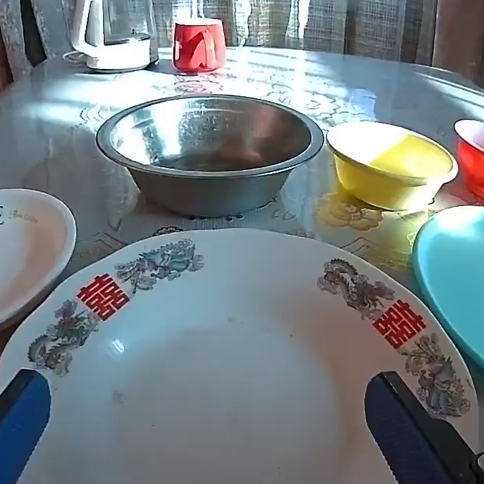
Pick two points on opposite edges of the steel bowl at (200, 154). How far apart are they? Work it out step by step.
Physical size: about 14.3 cm
Edges: (111, 159), (317, 152)
Size in pixels = sqrt((317 - 111)^2 + (159 - 152)^2) = 206 px
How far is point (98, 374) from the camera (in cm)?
18.1
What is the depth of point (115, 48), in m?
0.644
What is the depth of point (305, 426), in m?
0.168
